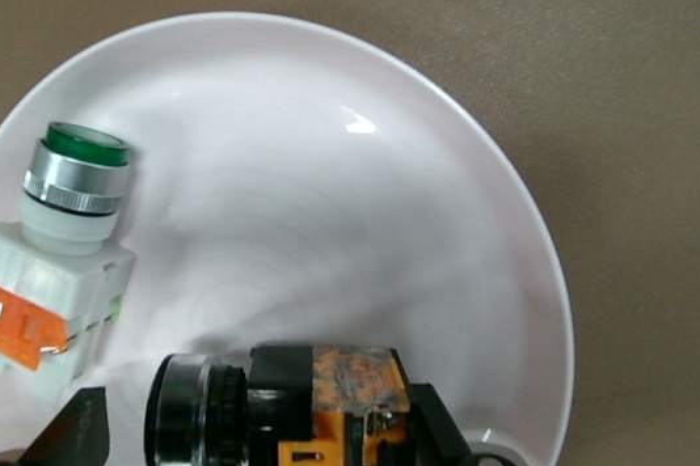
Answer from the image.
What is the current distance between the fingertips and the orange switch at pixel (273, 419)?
That's about 3.8 centimeters.
